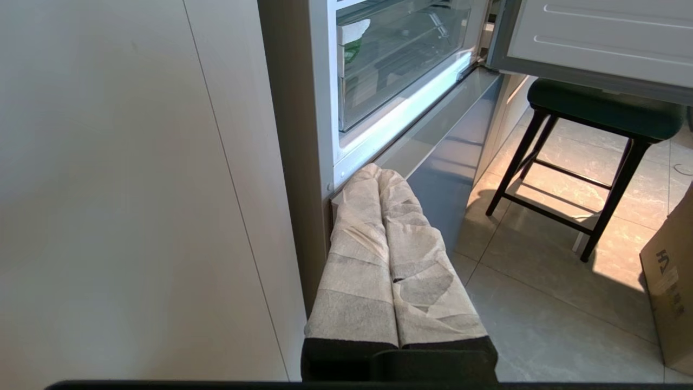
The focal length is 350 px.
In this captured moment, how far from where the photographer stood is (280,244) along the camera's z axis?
404 millimetres

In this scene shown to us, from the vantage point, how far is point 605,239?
137.8 centimetres

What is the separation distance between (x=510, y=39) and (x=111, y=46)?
2.309ft

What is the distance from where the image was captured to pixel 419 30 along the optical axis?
1.878 ft

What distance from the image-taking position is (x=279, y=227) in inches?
15.17

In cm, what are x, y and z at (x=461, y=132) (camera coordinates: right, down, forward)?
(21.1, -12.0, 63.9)

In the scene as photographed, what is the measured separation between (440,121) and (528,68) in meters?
0.265

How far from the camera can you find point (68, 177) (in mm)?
225

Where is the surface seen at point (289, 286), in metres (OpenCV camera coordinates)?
(-0.072, 0.113, 0.459)

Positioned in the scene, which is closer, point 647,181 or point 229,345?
point 229,345

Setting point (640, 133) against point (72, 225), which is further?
point (640, 133)

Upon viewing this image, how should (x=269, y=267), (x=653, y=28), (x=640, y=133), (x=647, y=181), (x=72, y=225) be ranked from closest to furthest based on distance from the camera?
(x=72, y=225) → (x=269, y=267) → (x=653, y=28) → (x=640, y=133) → (x=647, y=181)

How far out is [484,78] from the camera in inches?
28.61

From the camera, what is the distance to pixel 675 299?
1.054 metres

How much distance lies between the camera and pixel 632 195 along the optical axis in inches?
61.69

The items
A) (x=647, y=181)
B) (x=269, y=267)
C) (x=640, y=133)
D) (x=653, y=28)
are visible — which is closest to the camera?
(x=269, y=267)

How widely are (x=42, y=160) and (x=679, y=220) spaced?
61.87 inches

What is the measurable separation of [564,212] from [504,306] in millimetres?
597

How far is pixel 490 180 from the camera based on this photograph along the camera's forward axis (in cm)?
163.1

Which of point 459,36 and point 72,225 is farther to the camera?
point 459,36

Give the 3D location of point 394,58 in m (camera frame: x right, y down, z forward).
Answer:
(0.076, -0.212, 0.533)

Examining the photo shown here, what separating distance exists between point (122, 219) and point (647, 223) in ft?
6.043

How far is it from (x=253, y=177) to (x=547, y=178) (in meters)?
1.677
